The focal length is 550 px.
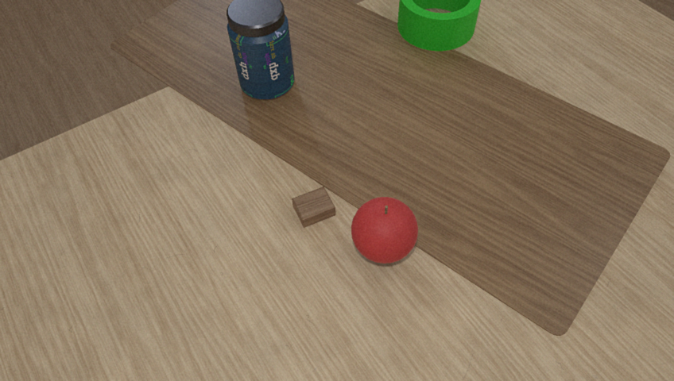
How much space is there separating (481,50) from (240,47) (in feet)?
1.02

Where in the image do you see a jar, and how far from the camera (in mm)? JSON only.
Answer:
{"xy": [261, 47], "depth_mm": 587}

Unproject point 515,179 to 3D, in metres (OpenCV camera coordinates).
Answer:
(0.189, -0.011, 0.578)

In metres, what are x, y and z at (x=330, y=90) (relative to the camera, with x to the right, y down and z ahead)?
(-0.008, -0.121, 0.663)

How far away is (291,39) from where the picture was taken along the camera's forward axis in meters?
0.72

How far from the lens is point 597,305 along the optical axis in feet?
1.62

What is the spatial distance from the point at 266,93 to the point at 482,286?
32.6cm

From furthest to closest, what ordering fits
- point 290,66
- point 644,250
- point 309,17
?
point 309,17 → point 290,66 → point 644,250

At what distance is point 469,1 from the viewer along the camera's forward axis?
69.8cm

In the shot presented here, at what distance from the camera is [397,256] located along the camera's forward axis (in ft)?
1.62

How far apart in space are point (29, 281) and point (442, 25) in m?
0.53

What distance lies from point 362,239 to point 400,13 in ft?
1.15

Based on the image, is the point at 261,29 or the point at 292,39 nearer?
the point at 261,29

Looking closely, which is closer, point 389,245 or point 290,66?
point 389,245

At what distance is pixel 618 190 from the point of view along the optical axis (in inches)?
22.32

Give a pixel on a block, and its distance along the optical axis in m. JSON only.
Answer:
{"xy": [313, 206], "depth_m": 0.547}

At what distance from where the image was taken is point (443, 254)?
0.53m

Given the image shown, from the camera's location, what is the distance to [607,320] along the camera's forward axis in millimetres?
487

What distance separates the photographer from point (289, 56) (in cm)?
62.7
